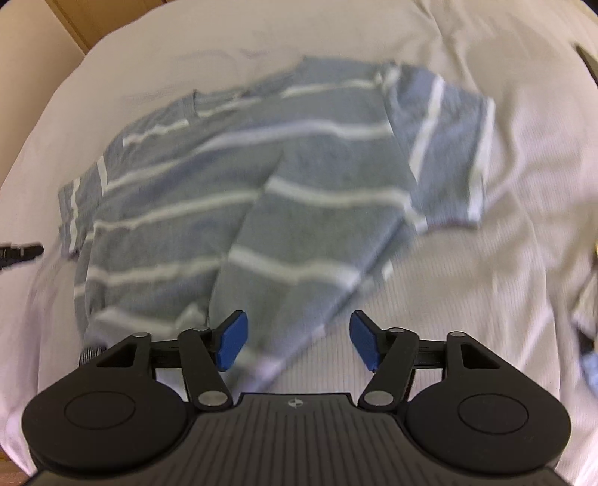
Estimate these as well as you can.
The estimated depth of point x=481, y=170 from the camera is 20.6 cm.
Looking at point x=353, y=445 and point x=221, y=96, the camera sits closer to point x=353, y=445.
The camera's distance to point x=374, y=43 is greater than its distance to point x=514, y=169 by 10.0 cm.
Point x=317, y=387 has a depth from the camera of 17.5 cm.
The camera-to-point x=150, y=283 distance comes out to 23.0 cm.
